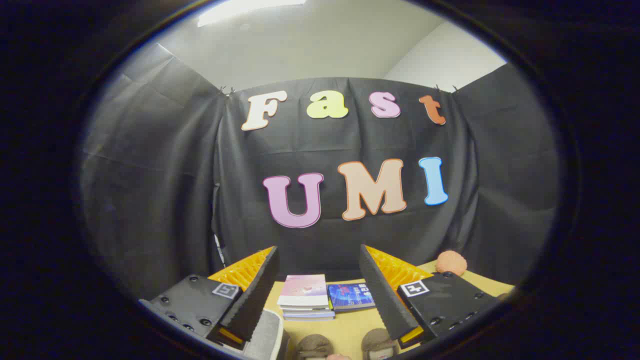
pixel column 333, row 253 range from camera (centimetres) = 84.4
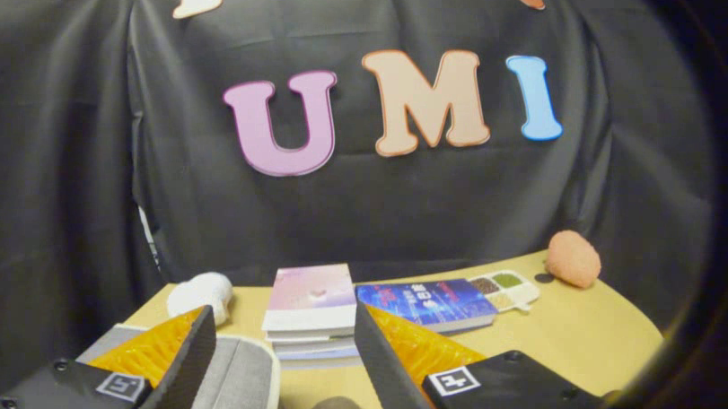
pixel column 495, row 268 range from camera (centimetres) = 79.3
